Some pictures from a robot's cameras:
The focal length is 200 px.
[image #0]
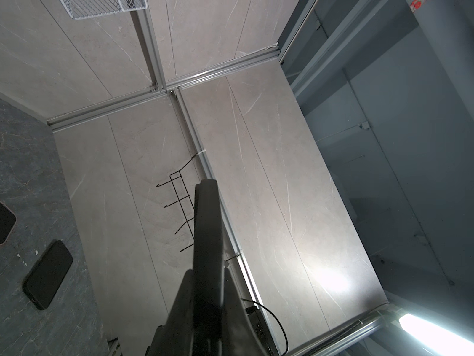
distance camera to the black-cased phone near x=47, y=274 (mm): 459
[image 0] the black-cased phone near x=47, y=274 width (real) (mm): 78
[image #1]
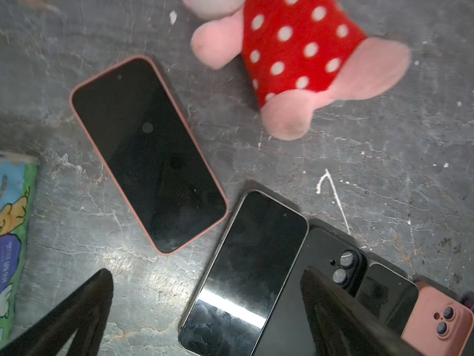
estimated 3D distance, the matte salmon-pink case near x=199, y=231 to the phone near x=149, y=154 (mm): 77
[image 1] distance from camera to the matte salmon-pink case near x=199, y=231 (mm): 177
